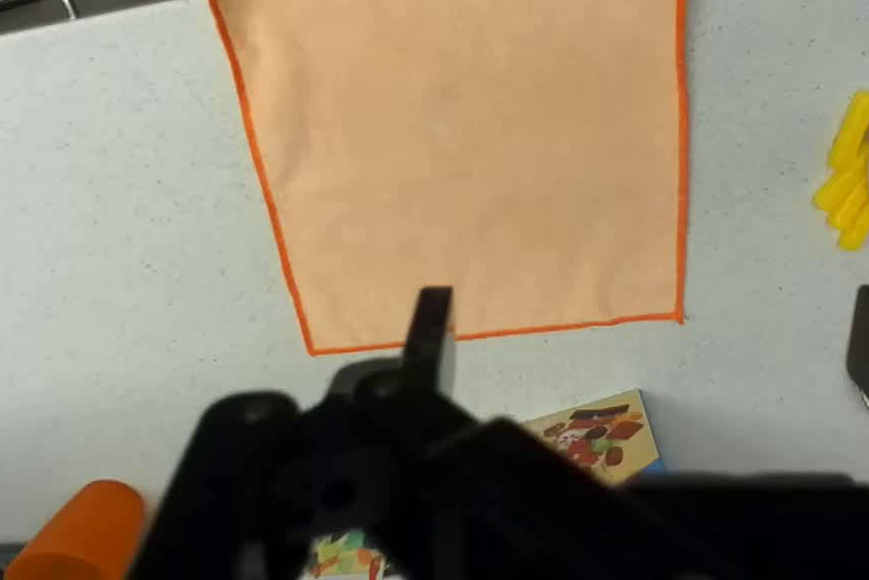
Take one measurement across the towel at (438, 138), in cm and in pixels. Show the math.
Real size ~ 28.3 cm
Endpoints: (251, 157), (689, 114)
Size in pixels = sqrt((689 - 251)**2 + (157 - 114)**2) = 440 px
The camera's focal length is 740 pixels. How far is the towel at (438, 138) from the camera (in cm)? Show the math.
Depth = focal length * real size / size in pixels = 740 * 28.3 / 440 = 47.6 cm
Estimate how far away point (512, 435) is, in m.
0.096
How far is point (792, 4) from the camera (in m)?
0.443
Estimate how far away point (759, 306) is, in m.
0.537
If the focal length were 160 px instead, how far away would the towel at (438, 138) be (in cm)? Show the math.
Depth = focal length * real size / size in pixels = 160 * 28.3 / 440 = 10.3 cm
